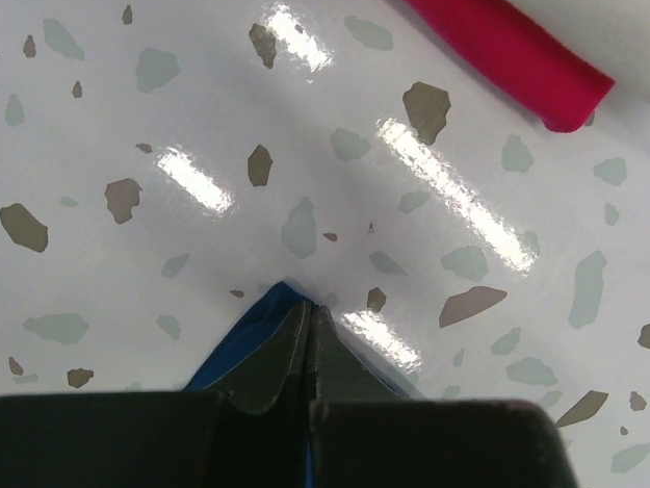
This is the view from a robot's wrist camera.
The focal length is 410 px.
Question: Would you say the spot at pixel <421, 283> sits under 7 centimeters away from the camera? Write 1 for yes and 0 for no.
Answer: 0

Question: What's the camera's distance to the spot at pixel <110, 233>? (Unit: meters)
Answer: 0.15 meters

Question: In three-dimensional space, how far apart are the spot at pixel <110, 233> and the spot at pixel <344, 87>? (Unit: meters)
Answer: 0.10 meters

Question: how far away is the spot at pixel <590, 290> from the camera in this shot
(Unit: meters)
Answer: 0.15 meters

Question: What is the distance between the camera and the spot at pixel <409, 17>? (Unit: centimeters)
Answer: 12 centimeters

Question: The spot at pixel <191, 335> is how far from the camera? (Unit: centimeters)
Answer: 16 centimeters

